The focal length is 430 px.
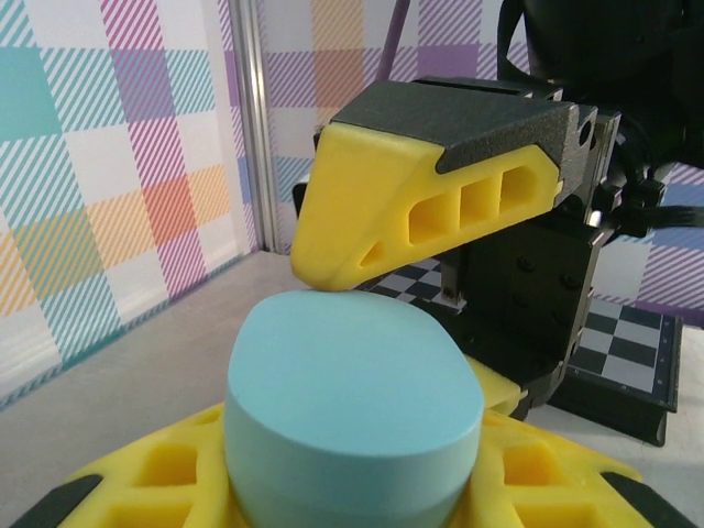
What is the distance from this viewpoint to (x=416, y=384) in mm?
65

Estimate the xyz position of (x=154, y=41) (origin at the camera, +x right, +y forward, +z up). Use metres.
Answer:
(-0.261, 0.585, 0.306)

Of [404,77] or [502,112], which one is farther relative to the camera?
[404,77]

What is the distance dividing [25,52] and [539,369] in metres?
0.56

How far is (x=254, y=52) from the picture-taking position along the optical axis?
72.7 centimetres

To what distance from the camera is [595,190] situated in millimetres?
133

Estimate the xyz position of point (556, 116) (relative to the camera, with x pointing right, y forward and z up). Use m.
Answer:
(0.045, 0.091, 0.032)

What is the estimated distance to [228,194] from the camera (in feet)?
2.53

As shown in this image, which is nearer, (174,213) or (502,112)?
(502,112)

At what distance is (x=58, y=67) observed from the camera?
1.571 feet

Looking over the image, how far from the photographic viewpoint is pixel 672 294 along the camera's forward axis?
2.009 ft

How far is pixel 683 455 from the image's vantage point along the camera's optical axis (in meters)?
0.37

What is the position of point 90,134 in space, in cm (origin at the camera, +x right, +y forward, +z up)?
(-31.1, 52.3, 16.0)

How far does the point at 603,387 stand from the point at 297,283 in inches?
17.31

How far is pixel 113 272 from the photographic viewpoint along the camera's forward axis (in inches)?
22.74

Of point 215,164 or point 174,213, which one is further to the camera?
point 215,164

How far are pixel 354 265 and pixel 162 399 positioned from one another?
0.43 metres

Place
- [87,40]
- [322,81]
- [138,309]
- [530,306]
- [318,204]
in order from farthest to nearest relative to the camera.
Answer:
[322,81], [138,309], [87,40], [530,306], [318,204]

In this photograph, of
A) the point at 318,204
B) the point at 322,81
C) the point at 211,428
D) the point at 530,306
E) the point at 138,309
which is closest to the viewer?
the point at 211,428

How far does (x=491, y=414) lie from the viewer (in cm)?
8.1

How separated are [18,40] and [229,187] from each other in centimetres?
36.6

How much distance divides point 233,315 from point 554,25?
0.53 metres

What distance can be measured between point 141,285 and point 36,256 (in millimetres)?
153
